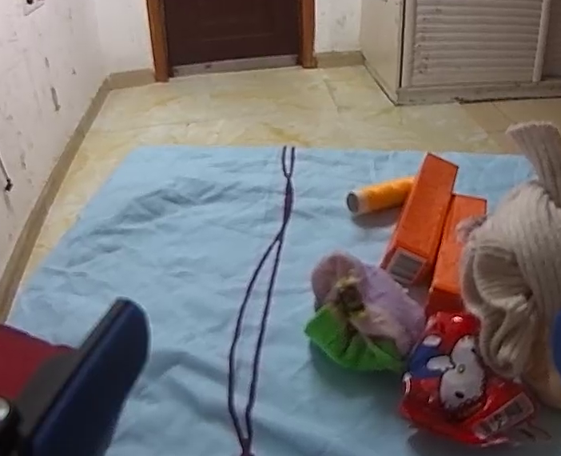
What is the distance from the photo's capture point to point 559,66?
2208mm

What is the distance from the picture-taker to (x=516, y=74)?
7.172 feet

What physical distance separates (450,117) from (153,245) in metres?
2.066

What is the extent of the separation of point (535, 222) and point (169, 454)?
179mm

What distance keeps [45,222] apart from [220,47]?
1475 mm

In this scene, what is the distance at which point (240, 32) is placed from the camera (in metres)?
2.570

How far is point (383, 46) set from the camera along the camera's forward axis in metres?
2.255

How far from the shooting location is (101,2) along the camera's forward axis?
92.00 inches

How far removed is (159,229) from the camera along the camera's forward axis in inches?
12.78

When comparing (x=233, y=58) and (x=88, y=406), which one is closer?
(x=88, y=406)

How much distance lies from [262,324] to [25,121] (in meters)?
1.606

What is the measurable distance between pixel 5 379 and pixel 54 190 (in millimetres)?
1751

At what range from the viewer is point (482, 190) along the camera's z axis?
0.336 meters

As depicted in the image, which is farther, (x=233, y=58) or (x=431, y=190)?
(x=233, y=58)

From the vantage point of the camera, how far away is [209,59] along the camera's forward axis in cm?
265.0

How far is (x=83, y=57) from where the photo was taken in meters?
2.189

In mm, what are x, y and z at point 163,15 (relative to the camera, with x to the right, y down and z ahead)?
(-667, -1128, 2459)

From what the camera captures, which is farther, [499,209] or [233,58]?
[233,58]

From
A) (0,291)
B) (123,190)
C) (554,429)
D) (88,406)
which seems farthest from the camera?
(0,291)

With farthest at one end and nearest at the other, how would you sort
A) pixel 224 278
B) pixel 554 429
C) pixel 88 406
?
pixel 224 278 > pixel 554 429 > pixel 88 406

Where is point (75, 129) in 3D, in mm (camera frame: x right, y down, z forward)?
(-932, -417, 2053)

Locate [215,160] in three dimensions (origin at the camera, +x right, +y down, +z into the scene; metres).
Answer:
(-0.052, -0.053, 0.389)

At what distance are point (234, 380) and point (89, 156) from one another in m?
1.996
